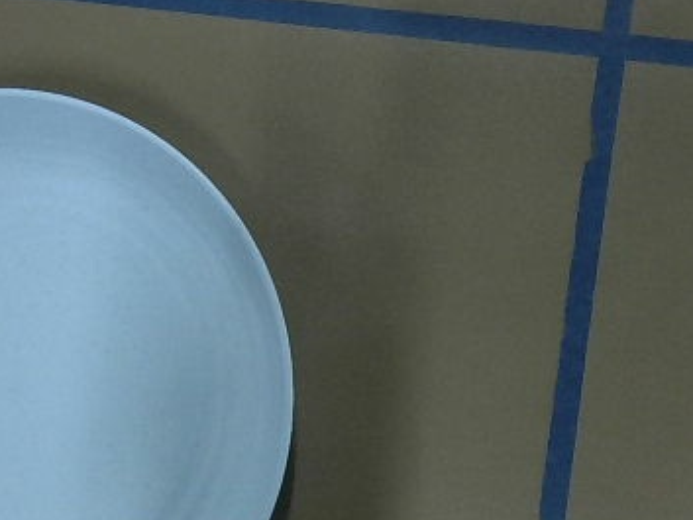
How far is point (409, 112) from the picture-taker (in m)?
0.35

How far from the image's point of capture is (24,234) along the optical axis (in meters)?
0.36

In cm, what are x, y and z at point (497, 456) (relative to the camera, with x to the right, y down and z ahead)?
(5.7, 7.4, 34.3)

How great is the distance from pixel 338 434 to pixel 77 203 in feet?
0.45

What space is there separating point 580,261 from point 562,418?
0.06m

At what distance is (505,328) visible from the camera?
1.131 ft

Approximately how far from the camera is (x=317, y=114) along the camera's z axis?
35.6cm

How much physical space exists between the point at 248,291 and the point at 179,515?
0.09m

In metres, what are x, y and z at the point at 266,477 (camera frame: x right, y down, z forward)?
(-0.029, 0.079, 0.329)

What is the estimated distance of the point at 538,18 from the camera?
34.9 centimetres

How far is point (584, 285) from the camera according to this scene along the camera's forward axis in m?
0.34

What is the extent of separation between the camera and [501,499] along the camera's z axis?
342 mm

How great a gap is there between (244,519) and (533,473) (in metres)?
0.11

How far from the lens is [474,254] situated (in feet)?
1.14

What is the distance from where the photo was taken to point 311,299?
354 millimetres

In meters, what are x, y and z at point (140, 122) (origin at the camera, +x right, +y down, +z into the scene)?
(-0.083, -0.055, 0.363)

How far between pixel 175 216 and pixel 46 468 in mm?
110

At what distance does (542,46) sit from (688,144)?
0.07m
